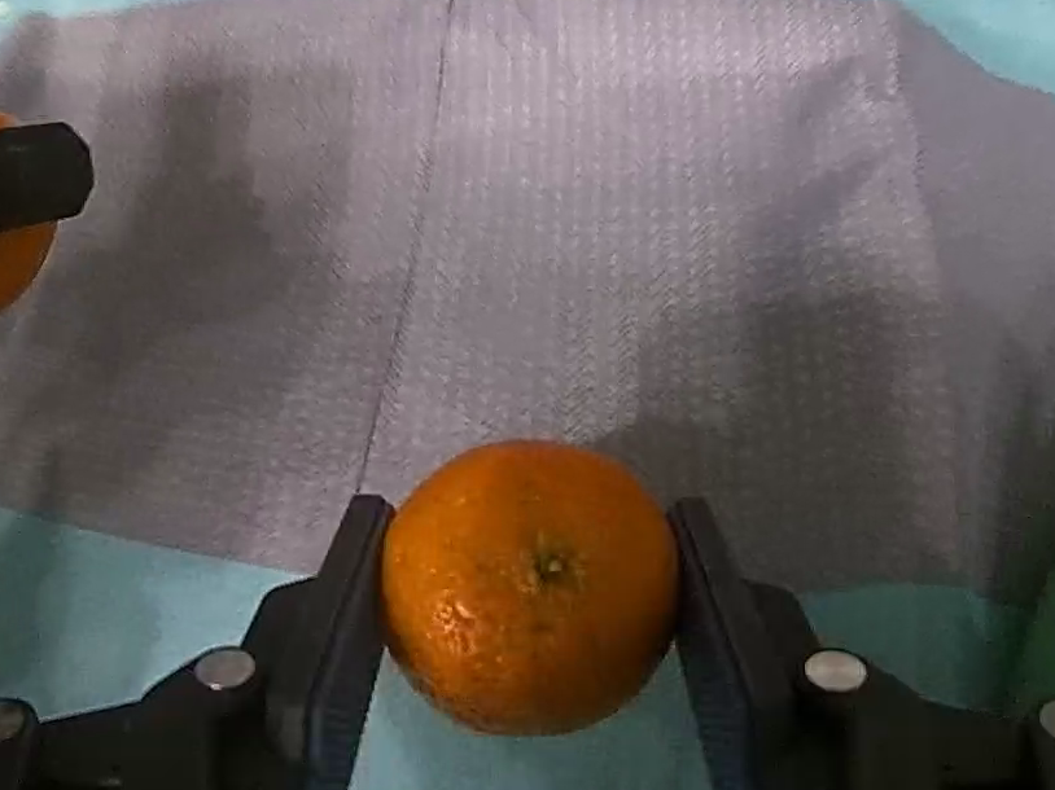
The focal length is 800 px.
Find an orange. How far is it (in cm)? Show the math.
Location: (532, 562)
Edge pixels: (382, 587), (677, 587)
Size in pixels = 677 - 382 = 295 px
Physical size ≈ 3.7 cm
Distance = focal length · physical size / size in pixels = 800 · 3.7 / 295 = 10.0 cm
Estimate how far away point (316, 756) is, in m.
0.067
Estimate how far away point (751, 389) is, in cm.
16.1
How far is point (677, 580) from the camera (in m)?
0.100
